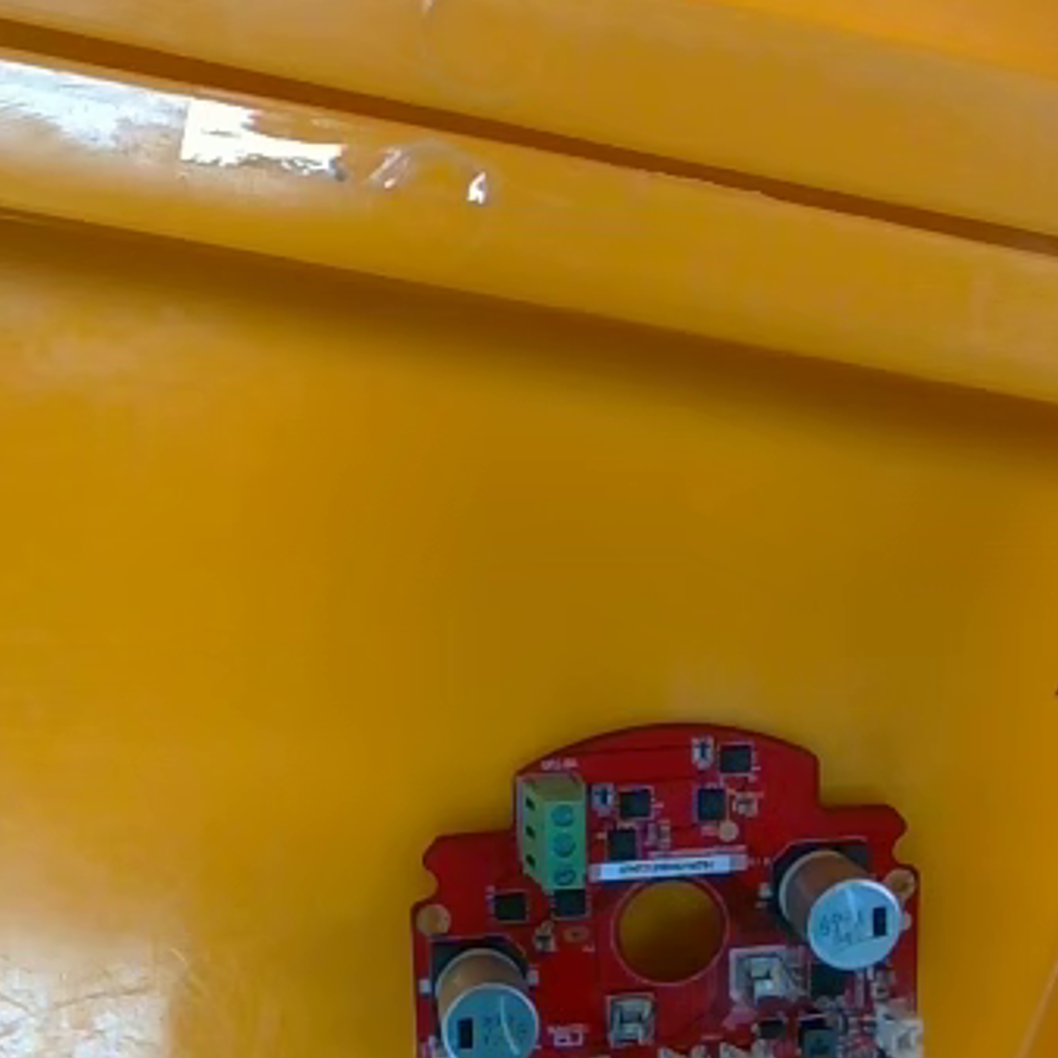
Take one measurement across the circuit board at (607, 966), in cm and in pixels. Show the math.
Physical size ≈ 9.1 cm
Opposite edges: (414, 970), (915, 960)
Size in the image = √((915 - 414)² + (970 - 960)²) = 501 px
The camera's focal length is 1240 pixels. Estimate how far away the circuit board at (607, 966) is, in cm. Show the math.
Depth = focal length · physical size / size in the image = 1240 · 9.1 / 501 = 22.5 cm
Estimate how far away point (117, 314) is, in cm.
18.9
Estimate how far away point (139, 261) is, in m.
0.187
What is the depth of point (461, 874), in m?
0.216
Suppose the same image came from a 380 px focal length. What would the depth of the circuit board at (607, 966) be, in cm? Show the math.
Depth = focal length · physical size / size in the image = 380 · 9.1 / 501 = 6.9 cm
